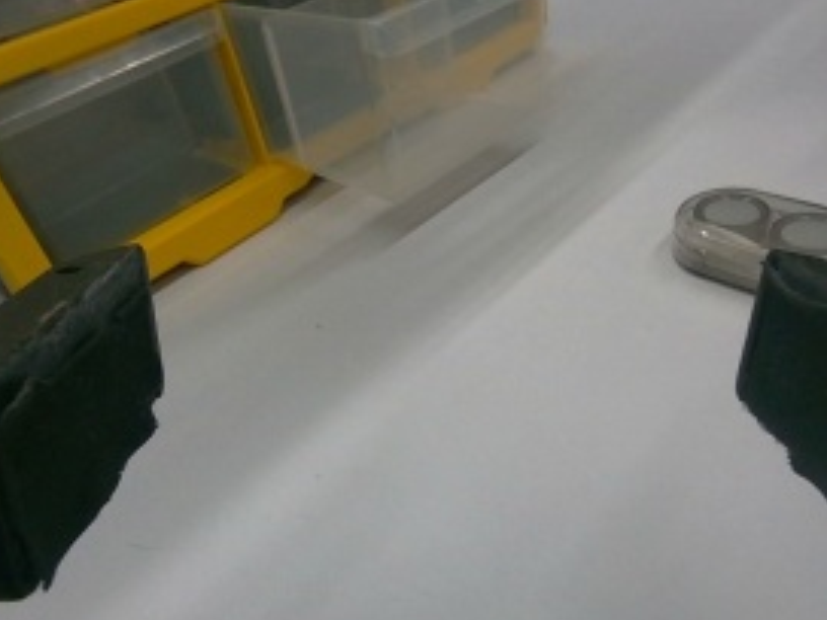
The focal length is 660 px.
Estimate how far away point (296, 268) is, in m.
0.310
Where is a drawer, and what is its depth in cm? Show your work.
Position in the image: (110, 135)
Edge pixels: (86, 58), (150, 226)
Size in pixels = √((150 − 86)² + (226 − 58)²) = 180 px
Actual size ≈ 7.7 cm
Depth = focal length × actual size ÷ size in pixels = 660 × 7.7 ÷ 180 = 28.2 cm
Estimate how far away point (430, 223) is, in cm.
32.2
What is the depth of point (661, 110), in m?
0.376
